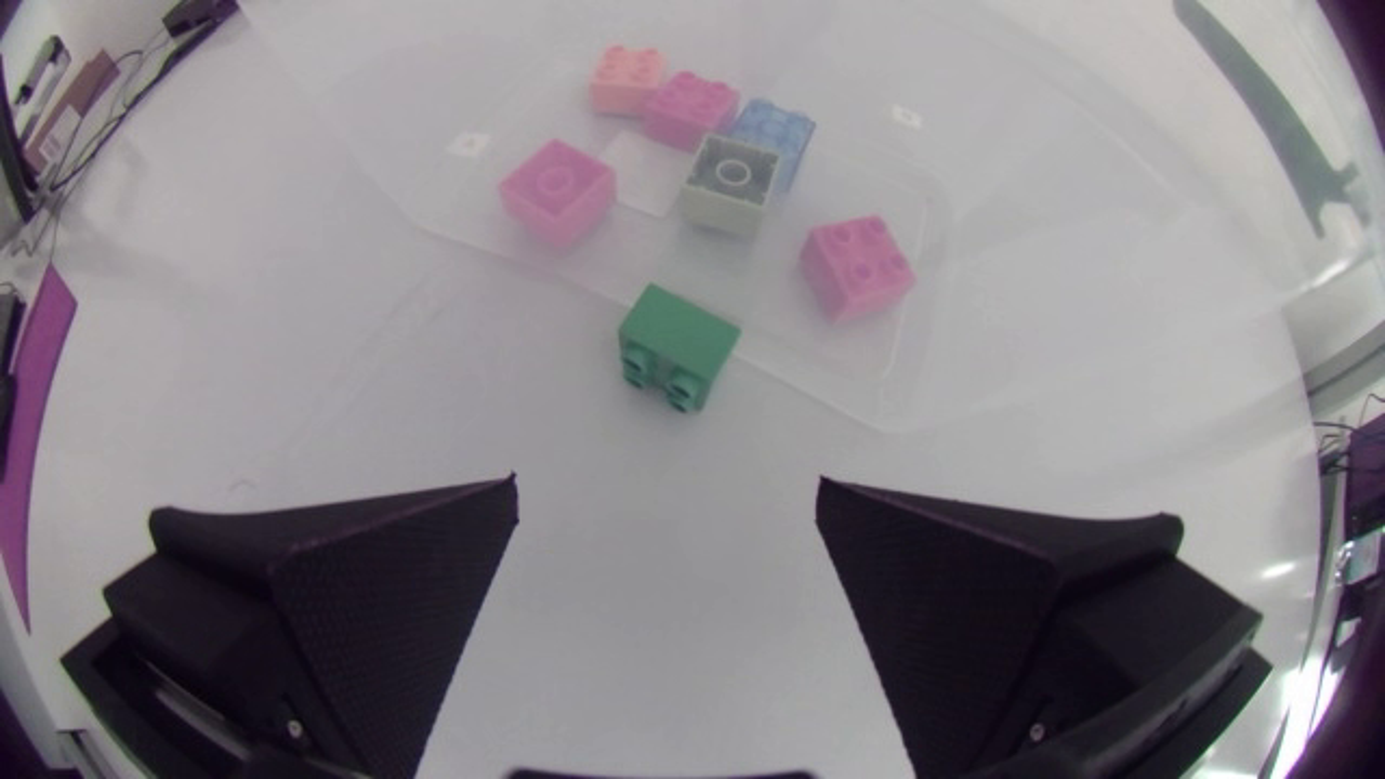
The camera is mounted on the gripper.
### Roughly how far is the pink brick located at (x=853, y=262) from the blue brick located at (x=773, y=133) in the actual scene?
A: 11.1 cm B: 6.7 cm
B

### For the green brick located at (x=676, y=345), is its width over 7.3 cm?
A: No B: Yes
A

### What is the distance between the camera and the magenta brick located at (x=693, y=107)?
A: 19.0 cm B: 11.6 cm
A

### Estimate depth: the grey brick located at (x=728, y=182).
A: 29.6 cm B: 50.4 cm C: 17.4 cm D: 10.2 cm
C

